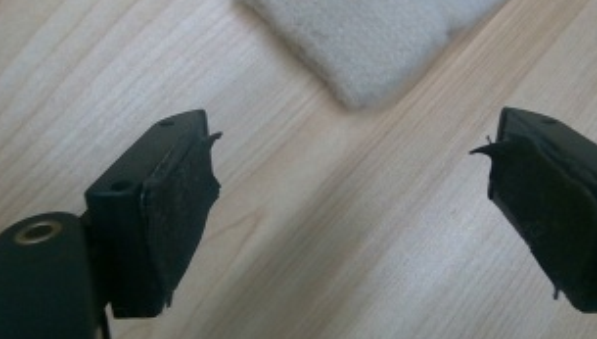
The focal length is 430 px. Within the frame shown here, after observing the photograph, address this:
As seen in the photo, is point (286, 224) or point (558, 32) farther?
point (558, 32)

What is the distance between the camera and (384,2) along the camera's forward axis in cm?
15.7

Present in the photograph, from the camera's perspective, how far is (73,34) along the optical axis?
0.161 meters

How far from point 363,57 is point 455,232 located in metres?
0.073

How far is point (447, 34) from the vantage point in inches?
6.45

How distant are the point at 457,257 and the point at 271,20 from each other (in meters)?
0.112

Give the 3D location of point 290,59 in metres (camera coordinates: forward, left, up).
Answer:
(0.165, 0.003, 0.043)

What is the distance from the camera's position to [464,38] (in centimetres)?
17.3

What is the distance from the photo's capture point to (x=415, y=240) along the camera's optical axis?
0.504ft

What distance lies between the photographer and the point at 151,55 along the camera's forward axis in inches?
6.34

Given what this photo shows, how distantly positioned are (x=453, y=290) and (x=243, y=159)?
89mm

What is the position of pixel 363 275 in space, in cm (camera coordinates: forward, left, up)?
(15.0, -2.3, -3.7)

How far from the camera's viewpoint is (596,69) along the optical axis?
0.574 ft

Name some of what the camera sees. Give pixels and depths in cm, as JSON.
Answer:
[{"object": "cuff", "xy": [351, 18], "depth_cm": 15.4}]

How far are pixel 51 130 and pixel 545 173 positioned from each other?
15.3 cm

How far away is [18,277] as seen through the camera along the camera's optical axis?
0.208 feet

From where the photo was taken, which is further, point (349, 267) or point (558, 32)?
point (558, 32)
